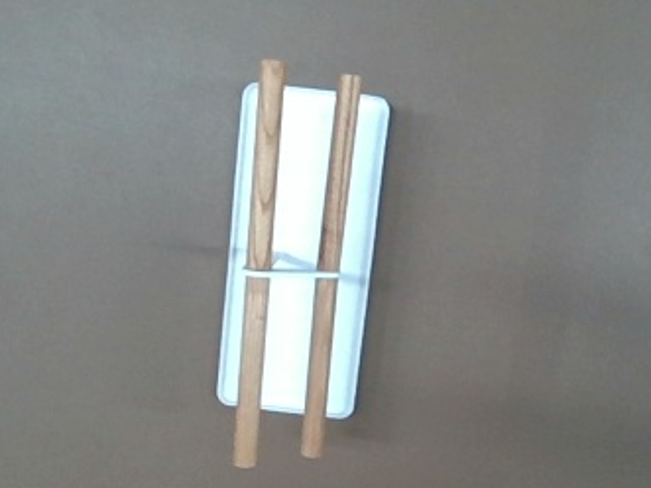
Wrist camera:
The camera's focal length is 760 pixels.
The surface at (484, 150) is at a depth of 57.0 cm.
The surface at (14, 150) is at a depth of 58.7 cm.
The surface at (439, 121) is at a depth of 57.0 cm.
The surface at (441, 168) is at a depth of 57.2 cm.
The surface at (52, 8) is at a depth of 57.9 cm.
